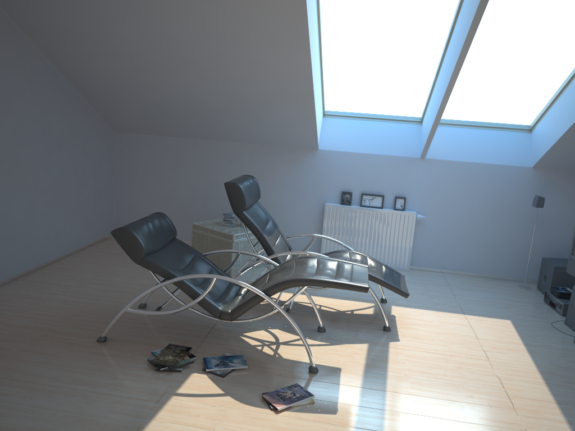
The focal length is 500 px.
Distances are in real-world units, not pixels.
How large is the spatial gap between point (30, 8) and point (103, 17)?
687mm

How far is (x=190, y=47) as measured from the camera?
15.9ft

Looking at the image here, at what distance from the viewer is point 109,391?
331 cm

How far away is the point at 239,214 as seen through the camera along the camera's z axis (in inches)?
185

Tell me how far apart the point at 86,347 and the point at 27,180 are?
2283 mm

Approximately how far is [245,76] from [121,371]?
3125 mm

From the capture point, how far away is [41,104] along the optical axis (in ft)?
17.6

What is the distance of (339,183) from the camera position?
669 cm

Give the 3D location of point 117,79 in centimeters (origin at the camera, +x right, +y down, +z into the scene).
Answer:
(-192, -153, 562)

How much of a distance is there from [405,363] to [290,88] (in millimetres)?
2995

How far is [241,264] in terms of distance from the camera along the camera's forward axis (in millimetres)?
5959

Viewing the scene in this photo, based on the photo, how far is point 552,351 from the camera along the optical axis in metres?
4.48

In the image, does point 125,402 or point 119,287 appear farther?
point 119,287

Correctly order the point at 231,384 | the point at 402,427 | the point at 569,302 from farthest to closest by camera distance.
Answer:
the point at 569,302 > the point at 231,384 > the point at 402,427

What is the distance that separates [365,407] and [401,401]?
0.29 metres

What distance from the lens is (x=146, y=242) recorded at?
13.0 ft

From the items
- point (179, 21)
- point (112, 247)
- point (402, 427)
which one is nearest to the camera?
point (402, 427)

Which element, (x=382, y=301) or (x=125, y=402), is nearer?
(x=125, y=402)

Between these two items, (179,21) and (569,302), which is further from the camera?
(569,302)

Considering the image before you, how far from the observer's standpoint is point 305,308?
16.5 ft

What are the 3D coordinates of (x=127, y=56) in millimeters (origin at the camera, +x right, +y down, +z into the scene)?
(-1650, -1639, 5144)

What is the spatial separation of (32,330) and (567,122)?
18.4 feet

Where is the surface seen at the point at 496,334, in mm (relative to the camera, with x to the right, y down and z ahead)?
(2002, 1137, 4766)
